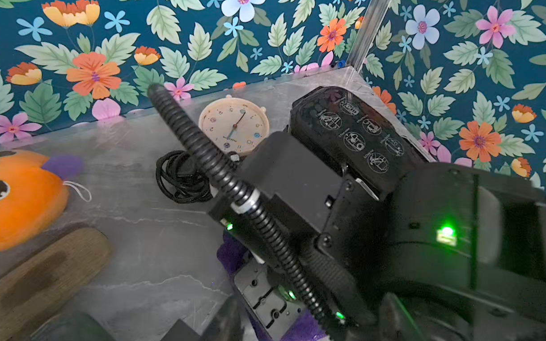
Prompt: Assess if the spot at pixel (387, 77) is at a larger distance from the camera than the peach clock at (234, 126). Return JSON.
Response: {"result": true}

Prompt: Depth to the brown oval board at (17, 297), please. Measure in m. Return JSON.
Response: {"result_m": 0.377}

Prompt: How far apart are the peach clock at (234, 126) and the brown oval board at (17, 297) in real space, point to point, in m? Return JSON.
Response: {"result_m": 0.334}

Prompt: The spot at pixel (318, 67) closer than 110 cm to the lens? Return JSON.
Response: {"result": true}

